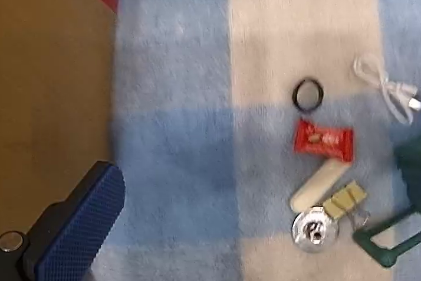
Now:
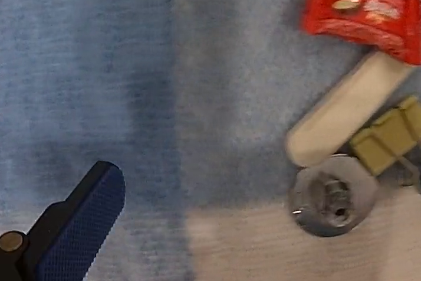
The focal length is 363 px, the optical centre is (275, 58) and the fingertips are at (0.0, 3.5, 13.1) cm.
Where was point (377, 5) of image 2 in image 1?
[328, 136]
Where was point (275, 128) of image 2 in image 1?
[283, 196]
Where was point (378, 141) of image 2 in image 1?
[335, 202]
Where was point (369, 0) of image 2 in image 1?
[325, 134]
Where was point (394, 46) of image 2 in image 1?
[338, 156]
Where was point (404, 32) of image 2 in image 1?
[343, 148]
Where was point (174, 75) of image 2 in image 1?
[236, 173]
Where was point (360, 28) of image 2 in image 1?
[321, 148]
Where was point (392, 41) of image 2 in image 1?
[337, 153]
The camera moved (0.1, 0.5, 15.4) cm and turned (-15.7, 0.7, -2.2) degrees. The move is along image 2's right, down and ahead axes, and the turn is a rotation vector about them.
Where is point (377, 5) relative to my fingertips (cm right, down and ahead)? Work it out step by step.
Match in image 1: (328, 136)
Lens distortion: small
Without the rotation = (328, 136) rotated by (15.7, -0.7, 2.2) degrees = (321, 37)
Disparity in x = 321 - 377 = -56 px
Pixels from centre = 321 - 275 = 46 px
Depth = (focal length × move right - pixels from centre × move ahead) / disparity = (363 × 0.1 - 46 × 15.4) / (-56) = (36.3 - 708.4) / (-56) = -672.1 / (-56) = 12.0 cm
Right of the camera = (x - centre x) × depth / focal length = (377 - 275) × 12.0 / 363 = 3.4 cm
Down from the camera = (y - centre y) × depth / focal length = (5 - 58) × 12.0 / 363 = -1.8 cm
From the fingertips = (right, down, depth) - fingertips = (3.4, -1.8, 12.0) - (0.0, 3.5, 13.1) = (3.4, -5.3, -1.1) cm
Would closing now pinch that exact spot? no
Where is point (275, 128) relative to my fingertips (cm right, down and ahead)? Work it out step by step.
Match in image 1: (283, 196)
Lens distortion: too large to triangulate
Depth ≈ 13.3 cm
Right of the camera = (x - centre x) × depth / focal length = (275 - 275) × 13.3 / 363 = 0.0 cm
Down from the camera = (y - centre y) × depth / focal length = (128 - 58) × 13.3 / 363 = 2.6 cm
From the fingertips = (right, down, depth) - fingertips = (0.0, 2.6, 13.3) - (0.0, 3.5, 13.1) = (0.0, -0.9, 0.2) cm
Would closing now pinch that exact spot? yes
